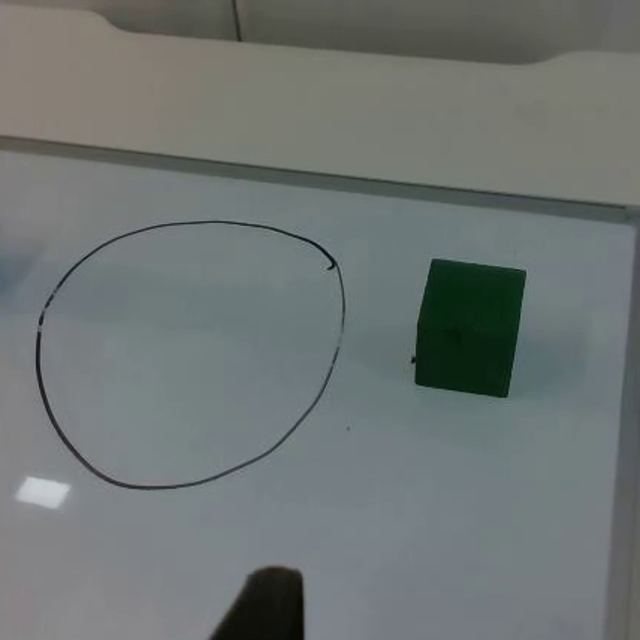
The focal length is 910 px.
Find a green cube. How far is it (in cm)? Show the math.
Pixel: (468, 325)
Endpoints: (458, 391), (476, 265)
Span in the image = √((476 - 458)² + (391 - 265)²) = 127 px
Actual span ≈ 6.6 cm
Depth = focal length × actual span / span in the image = 910 × 6.6 / 127 = 47.3 cm
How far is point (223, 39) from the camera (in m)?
0.790
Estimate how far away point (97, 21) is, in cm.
77.2
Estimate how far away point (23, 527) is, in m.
0.443
